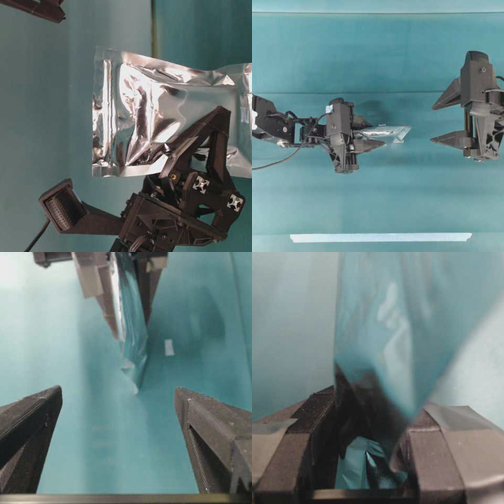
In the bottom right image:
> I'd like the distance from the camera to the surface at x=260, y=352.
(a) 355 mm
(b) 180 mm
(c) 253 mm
b
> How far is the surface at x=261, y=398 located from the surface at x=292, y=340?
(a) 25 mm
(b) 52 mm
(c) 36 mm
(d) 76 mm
c
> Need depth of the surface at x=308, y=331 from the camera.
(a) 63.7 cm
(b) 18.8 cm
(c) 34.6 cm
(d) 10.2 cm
b
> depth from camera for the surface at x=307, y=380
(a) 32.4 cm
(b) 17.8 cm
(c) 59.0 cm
b
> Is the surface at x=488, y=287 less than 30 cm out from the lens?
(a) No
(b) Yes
b
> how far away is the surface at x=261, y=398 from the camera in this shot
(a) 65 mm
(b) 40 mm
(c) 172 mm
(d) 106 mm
c
